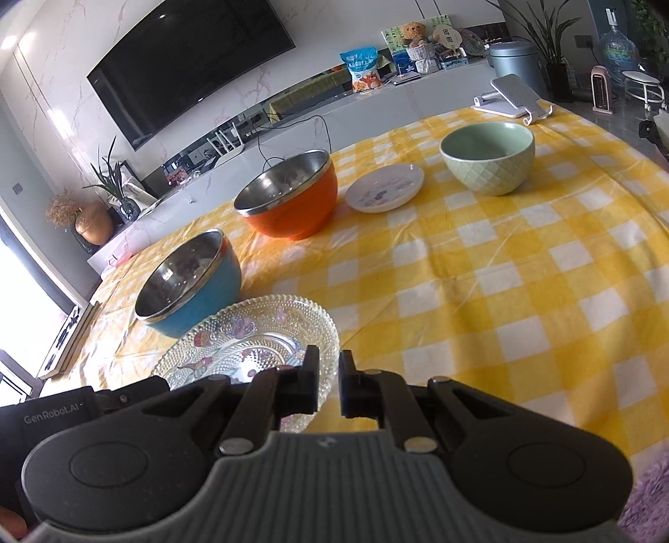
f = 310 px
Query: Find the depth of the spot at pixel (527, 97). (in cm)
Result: 33.5 cm
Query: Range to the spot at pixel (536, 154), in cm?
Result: 28.1 cm
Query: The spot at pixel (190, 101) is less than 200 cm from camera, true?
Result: yes
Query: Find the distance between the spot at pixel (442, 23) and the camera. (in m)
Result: 1.130 m
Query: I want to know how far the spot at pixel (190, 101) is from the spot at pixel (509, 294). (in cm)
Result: 183.3 cm
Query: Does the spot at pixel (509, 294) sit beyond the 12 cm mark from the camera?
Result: yes
